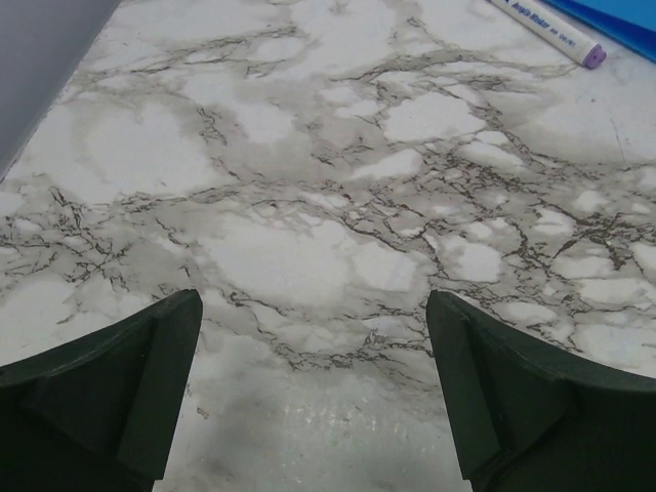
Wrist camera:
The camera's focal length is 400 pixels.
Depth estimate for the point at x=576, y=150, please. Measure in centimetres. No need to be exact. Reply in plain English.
The point at x=576, y=150 is at a depth of 22 cm.

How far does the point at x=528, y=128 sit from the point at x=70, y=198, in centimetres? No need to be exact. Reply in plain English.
The point at x=70, y=198 and the point at x=528, y=128 are 28 cm apart.

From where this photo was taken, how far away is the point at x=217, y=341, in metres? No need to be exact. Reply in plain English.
Relative to the camera, the point at x=217, y=341 sits at a depth of 0.19 m.

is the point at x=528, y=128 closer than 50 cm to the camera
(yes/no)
Yes

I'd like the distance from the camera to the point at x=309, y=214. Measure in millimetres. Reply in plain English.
From the viewpoint of this photo, the point at x=309, y=214 is 218 mm away.

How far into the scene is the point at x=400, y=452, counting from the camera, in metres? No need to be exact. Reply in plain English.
The point at x=400, y=452 is at a depth of 0.16 m.

